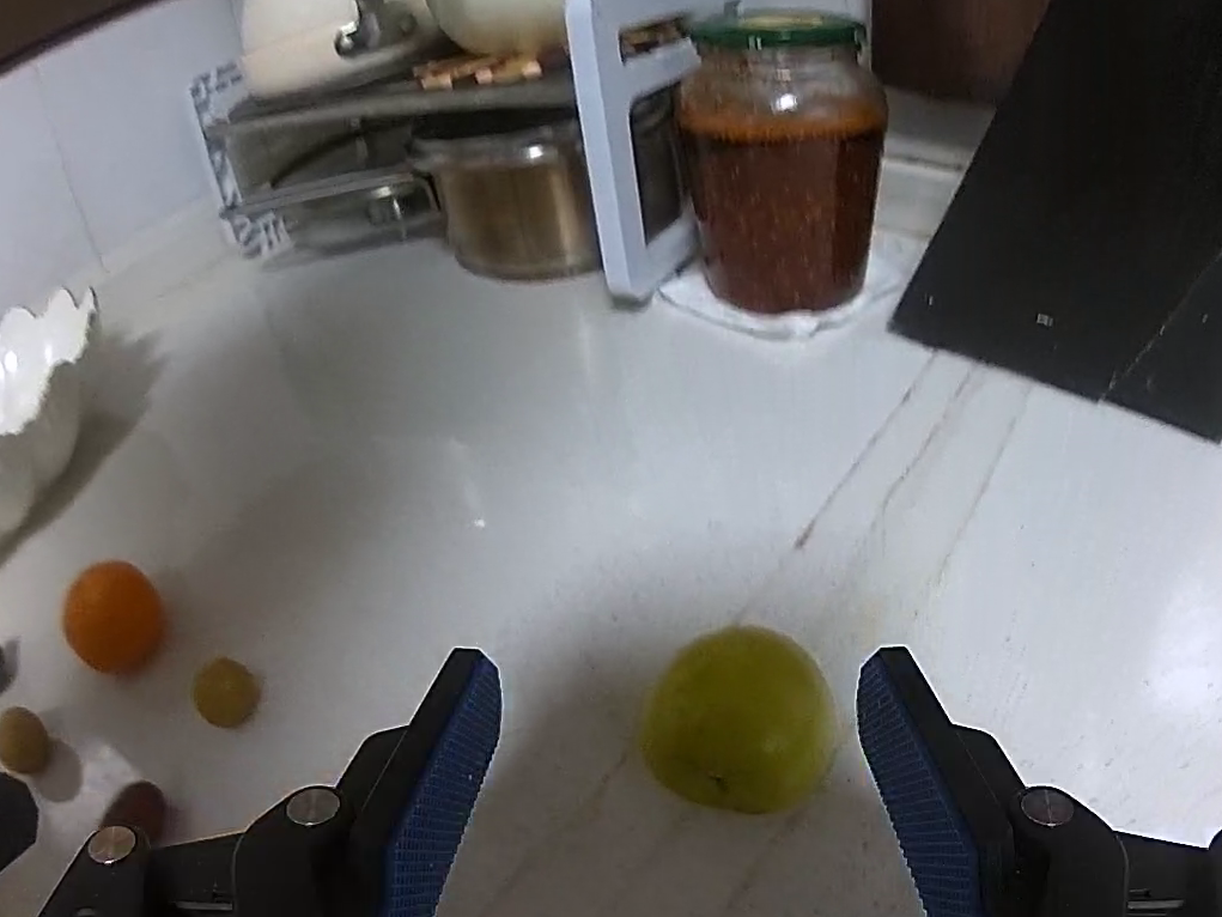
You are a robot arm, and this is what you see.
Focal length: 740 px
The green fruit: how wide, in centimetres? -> Approximately 4.6 cm.
